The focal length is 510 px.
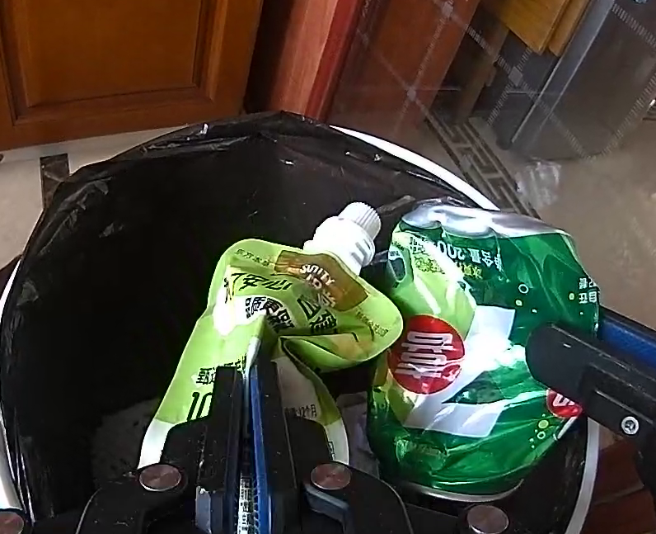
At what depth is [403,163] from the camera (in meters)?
0.20

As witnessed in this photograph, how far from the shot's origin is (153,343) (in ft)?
0.70

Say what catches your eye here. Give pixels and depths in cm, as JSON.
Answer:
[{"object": "light-green spouted drink pouch", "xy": [306, 318], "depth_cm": 13.3}, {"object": "open trash bin", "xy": [0, 358], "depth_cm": 11.2}, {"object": "wrapper", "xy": [470, 358], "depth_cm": 14.1}]

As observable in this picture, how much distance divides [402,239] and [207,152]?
77mm

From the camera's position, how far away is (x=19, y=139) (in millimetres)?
680

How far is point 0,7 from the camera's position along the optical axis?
0.49 metres

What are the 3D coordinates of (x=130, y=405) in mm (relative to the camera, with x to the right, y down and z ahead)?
(-91, 66, 220)

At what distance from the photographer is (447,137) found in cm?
50.2

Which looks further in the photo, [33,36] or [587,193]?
[33,36]

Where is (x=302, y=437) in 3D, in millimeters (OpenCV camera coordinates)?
(-4, 32, 92)

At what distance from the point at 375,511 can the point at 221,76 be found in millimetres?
796

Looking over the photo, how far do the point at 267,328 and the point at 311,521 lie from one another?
59 millimetres

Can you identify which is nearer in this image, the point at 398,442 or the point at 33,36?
the point at 398,442

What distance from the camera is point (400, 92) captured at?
0.56m

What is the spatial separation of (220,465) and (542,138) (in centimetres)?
40.5

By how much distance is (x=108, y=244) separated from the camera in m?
0.16

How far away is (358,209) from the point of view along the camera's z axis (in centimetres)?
16.4

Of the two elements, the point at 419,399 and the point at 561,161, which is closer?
the point at 419,399
